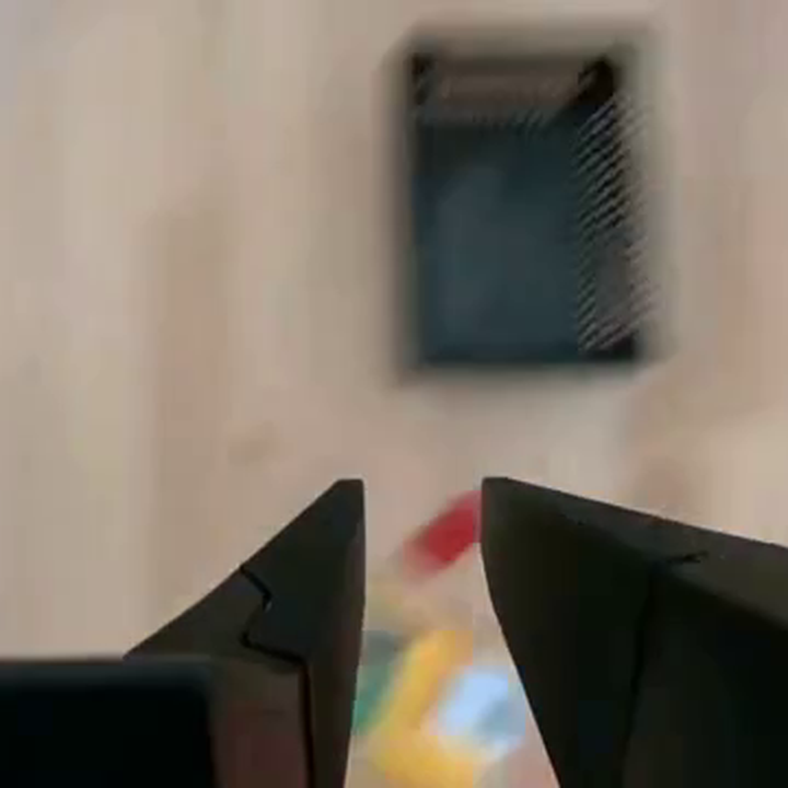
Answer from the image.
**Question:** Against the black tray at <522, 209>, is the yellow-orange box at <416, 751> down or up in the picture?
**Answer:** down

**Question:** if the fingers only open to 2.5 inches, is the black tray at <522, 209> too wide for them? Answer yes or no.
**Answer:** yes

